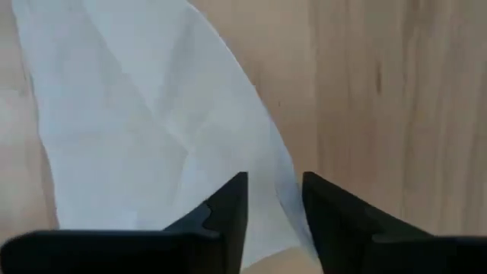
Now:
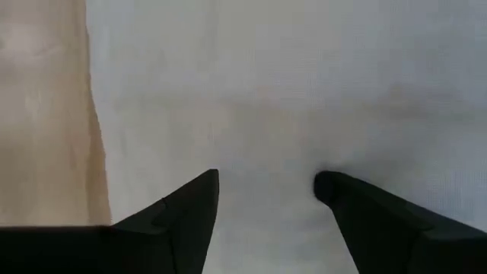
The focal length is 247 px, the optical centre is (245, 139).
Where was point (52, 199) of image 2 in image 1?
[23, 204]
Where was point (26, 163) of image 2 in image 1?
[3, 183]
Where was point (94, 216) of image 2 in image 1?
[52, 206]
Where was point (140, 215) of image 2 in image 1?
on the gripper
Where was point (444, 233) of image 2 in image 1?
on the gripper
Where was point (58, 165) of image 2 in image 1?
[25, 176]
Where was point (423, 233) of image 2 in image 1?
on the gripper
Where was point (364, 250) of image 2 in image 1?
on the gripper
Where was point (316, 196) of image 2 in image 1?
on the gripper
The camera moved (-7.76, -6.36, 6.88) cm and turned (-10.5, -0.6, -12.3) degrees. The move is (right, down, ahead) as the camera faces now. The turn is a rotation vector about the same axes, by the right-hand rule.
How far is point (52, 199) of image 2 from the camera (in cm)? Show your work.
In image 1: (23, 204)
Lens distortion: small
Corrected for the turn = (23, 204) rotated by (10.5, 0.6, 12.3) degrees = (27, 110)
Parallax in y = 110 - 199 = -89 px
Pixels from centre = 110 - 139 = -29 px
Depth = (focal length * move down - pixels from centre * move ahead) / parallax = (247 * (-6.36) - (-29) * 6.88) / (-89) = (-1570.92 - (-199.52)) / (-89) = -1371.4 / (-89) = 15.4 cm
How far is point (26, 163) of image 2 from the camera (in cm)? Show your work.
In image 1: (3, 183)
Lens distortion: small
Corrected for the turn = (3, 183) rotated by (10.5, 0.6, 12.3) degrees = (8, 86)
Parallax in y = 86 - 163 = -77 px
Pixels from centre = 86 - 139 = -53 px
Depth = (focal length * move down - pixels from centre * move ahead) / parallax = (247 * (-6.36) - (-53) * 6.88) / (-77) = (-1570.92 - (-364.64)) / (-77) = -1206.28 / (-77) = 15.7 cm
